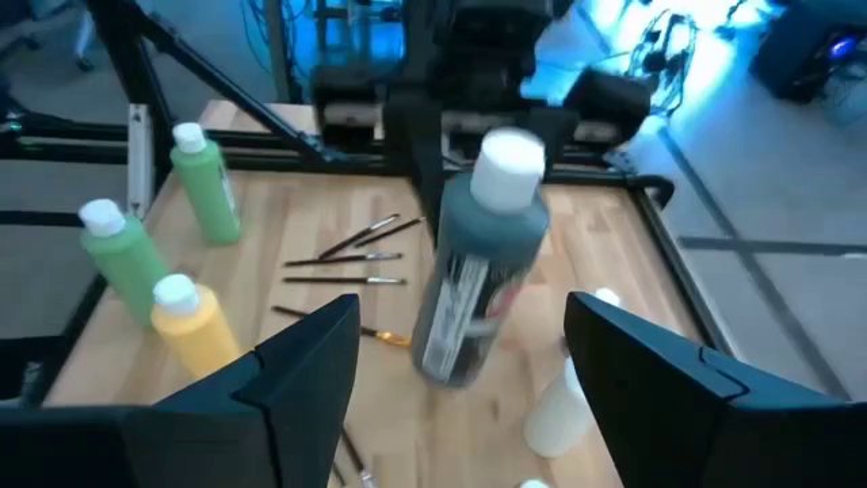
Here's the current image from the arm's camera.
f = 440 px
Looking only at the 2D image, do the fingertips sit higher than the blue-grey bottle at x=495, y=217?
No.
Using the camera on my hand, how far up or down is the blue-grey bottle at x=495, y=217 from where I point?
Up by 0.2cm.
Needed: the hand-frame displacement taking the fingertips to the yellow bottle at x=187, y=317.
Left by 20.4cm / down by 12.3cm / forward by 20.8cm.
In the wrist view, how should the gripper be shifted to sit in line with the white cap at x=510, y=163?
Right by 1.9cm / up by 2.4cm.
